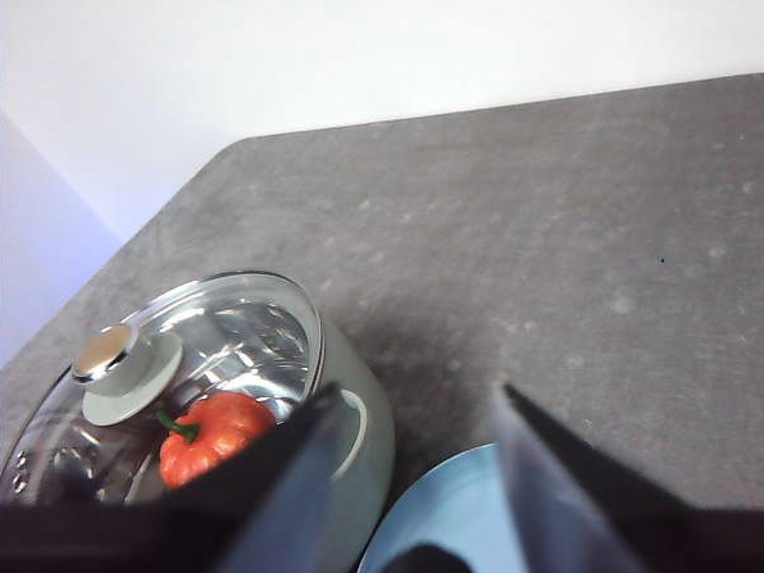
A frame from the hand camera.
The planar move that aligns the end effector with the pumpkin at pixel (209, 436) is 14.0 centimeters to the left and 16.5 centimeters down.
